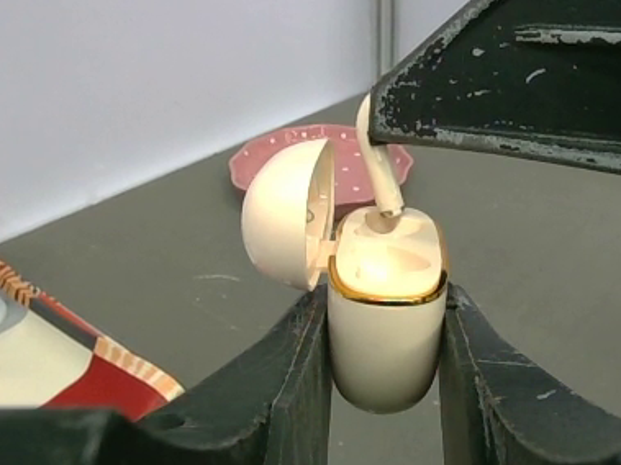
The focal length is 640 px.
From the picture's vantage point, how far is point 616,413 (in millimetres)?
412

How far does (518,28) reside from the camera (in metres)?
0.122

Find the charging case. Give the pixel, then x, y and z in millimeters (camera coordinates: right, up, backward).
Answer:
(385,318), at (14, -15, -113)

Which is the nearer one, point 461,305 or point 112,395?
point 461,305

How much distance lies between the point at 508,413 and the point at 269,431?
29 mm

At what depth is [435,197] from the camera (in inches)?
26.27

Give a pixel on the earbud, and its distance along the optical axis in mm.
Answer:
[379,174], 140 mm

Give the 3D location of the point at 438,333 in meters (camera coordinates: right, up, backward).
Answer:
(0.024, -0.019, -0.120)

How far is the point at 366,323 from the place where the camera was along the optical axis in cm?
11.5

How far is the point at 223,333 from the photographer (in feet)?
1.670

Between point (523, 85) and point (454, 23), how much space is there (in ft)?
0.062

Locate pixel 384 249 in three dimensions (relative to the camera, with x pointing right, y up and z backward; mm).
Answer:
(15, -3, -124)

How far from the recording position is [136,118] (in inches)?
28.85

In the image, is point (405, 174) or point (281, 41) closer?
point (405, 174)

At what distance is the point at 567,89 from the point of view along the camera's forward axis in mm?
121

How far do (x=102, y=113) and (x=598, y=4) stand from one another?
653 millimetres

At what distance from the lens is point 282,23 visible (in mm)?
827
